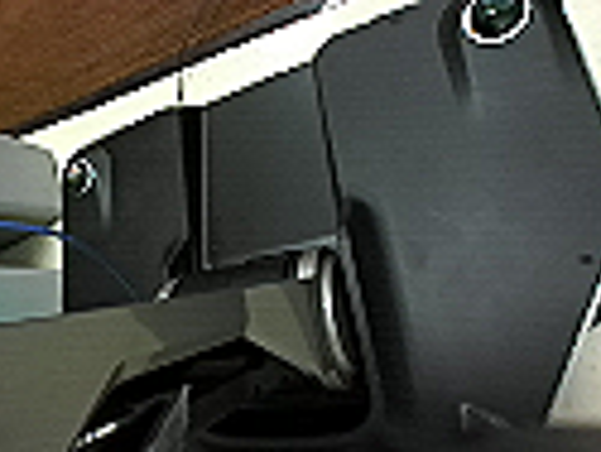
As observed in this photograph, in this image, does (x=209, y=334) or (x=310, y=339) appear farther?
(x=310, y=339)

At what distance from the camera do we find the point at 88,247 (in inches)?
22.69

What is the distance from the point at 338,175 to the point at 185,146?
221 mm

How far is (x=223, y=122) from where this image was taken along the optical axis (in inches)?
22.66

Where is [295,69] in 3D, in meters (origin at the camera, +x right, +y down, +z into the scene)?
(-0.007, -0.197, 0.549)

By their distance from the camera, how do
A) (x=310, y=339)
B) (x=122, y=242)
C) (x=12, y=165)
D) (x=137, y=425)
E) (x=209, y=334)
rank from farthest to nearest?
(x=12, y=165)
(x=122, y=242)
(x=310, y=339)
(x=209, y=334)
(x=137, y=425)

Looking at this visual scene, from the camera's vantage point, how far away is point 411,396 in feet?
1.290

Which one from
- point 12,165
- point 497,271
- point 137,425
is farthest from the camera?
point 12,165

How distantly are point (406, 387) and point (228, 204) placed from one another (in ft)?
0.948

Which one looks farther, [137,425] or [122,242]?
[122,242]

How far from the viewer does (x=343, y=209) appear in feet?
1.448

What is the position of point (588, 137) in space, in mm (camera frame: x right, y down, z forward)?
(241, -75, 389)

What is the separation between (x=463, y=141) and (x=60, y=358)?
38.3 cm

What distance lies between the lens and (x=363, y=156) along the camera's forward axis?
0.448 metres

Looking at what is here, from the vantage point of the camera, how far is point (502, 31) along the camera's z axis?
1.385 ft

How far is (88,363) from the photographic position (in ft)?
0.547

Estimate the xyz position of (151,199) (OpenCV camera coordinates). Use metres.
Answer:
(-0.194, -0.035, 0.551)

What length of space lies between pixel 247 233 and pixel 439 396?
0.863ft

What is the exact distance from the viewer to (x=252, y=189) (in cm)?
53.0

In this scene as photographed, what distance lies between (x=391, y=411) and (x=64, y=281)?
0.465 meters

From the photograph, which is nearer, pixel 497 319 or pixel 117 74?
pixel 497 319

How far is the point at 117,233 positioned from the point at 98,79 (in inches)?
21.67

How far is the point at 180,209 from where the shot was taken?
52.9cm
